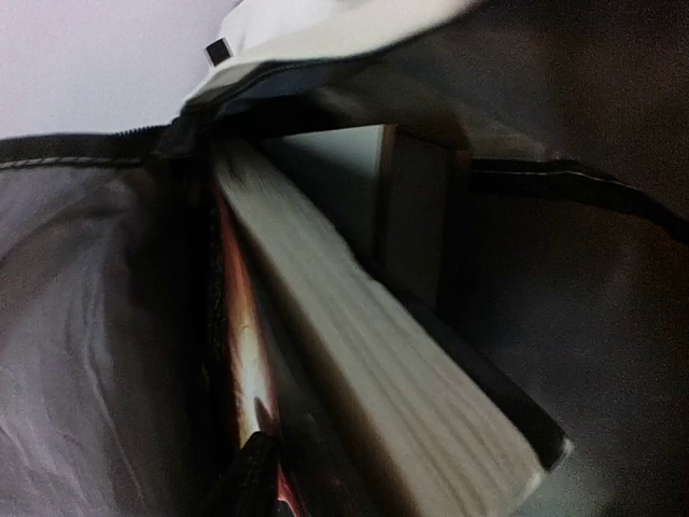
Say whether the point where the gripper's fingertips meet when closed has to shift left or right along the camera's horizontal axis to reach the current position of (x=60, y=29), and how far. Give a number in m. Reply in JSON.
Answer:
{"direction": "left", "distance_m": 0.391}

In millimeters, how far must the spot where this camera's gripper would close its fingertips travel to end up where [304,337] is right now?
45

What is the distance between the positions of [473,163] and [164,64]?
51.1 centimetres

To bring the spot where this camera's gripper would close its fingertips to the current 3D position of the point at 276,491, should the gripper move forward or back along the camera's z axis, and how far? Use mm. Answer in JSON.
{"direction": "back", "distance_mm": 29}

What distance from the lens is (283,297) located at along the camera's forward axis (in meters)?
0.075

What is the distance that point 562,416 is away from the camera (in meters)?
0.103

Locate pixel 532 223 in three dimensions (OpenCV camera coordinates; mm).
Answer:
(71, -13, 122)

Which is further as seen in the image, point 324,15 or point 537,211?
point 324,15

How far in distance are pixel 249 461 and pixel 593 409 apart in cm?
10.6

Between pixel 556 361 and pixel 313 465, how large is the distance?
0.091 m

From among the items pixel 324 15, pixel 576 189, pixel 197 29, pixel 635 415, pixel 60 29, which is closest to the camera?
pixel 635 415

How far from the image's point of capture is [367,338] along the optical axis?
63 mm

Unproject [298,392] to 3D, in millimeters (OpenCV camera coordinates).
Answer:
(-7, 26, 68)

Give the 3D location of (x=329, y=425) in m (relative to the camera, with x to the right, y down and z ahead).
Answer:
(-0.001, 0.029, 0.060)

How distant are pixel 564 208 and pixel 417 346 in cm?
9.0

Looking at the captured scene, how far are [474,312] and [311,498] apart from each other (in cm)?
9.7

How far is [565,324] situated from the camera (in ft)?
0.355

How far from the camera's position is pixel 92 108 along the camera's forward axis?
0.412 metres

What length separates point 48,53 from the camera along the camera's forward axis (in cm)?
35.1

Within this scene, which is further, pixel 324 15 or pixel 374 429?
pixel 324 15

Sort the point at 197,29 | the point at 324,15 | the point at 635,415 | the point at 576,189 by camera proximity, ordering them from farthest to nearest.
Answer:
the point at 197,29
the point at 324,15
the point at 576,189
the point at 635,415

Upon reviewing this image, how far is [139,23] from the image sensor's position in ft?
1.380

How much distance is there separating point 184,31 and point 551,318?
0.596 metres

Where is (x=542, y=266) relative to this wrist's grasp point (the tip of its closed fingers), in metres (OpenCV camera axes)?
(0.070, -0.049, 0.024)

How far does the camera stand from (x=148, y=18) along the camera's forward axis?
0.426m

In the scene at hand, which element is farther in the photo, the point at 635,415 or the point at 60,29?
the point at 60,29

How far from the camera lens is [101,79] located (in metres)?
0.410
